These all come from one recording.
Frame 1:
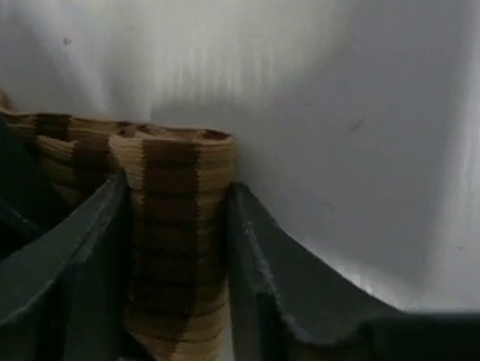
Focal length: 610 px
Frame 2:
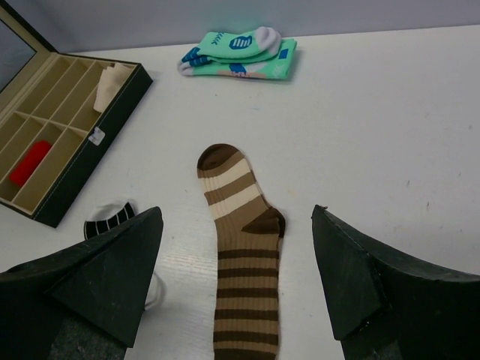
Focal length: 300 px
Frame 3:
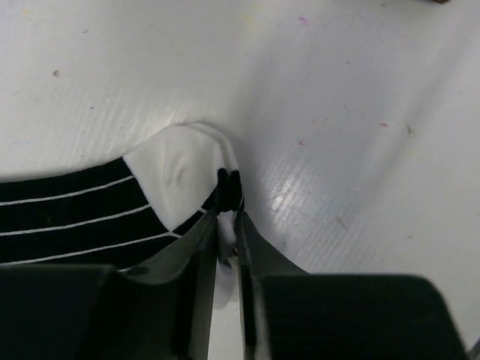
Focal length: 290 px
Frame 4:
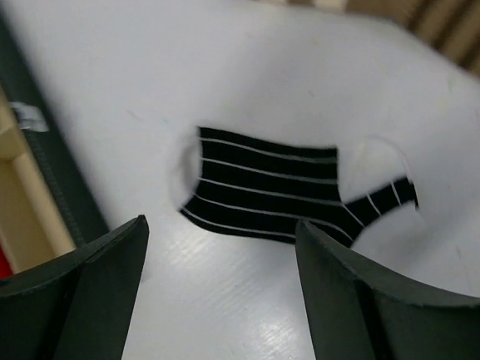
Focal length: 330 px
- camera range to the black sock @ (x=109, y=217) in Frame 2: 47.3cm
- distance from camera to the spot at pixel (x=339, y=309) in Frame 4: 8.8cm
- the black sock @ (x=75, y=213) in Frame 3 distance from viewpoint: 15.5cm
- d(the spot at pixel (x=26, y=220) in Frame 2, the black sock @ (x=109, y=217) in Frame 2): 18.3cm
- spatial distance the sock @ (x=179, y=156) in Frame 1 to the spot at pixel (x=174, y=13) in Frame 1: 4.0cm
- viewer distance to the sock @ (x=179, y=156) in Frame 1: 13.1cm
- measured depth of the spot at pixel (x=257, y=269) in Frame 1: 9.4cm
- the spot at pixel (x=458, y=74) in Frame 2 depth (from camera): 43.9cm
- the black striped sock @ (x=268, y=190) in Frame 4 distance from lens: 27.0cm
